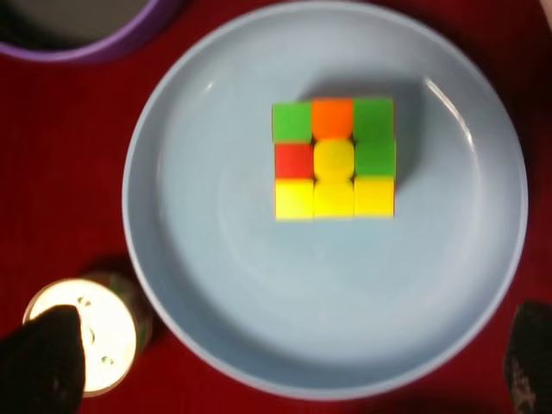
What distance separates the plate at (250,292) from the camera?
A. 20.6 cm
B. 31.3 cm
B
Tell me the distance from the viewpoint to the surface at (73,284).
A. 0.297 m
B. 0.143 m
A
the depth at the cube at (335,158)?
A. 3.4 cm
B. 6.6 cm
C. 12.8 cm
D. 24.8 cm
D
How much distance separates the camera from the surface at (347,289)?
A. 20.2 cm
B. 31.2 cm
B
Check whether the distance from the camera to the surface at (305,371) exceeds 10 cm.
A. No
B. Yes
B
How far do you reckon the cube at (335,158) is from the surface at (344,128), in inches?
0.6 in
